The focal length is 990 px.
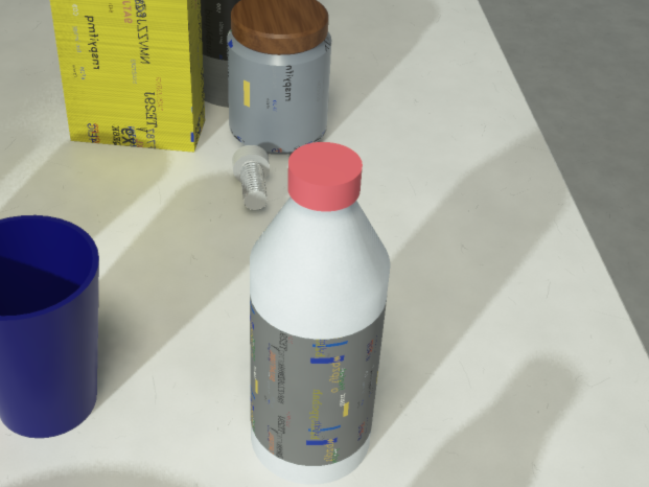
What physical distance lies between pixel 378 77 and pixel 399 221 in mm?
178

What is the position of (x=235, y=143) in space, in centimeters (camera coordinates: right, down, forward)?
(-6.3, -7.1, 71.0)

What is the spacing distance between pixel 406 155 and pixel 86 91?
22.6 centimetres

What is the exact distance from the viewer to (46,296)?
51.4cm

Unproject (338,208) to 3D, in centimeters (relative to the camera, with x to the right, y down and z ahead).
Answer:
(0.5, -1.4, 39.9)

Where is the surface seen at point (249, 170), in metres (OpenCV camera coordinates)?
(-0.049, -0.048, 0.653)

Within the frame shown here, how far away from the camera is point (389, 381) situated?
1.789 feet

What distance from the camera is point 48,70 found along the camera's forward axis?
77.4cm

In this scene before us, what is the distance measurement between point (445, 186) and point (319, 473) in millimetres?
262

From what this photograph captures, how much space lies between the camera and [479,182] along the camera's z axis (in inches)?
27.05

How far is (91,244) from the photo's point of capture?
475mm

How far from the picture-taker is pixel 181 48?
645 millimetres

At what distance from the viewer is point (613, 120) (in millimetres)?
2401

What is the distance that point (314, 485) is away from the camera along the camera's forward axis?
0.492m

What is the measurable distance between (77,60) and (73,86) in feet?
0.070

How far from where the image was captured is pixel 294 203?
0.409 meters
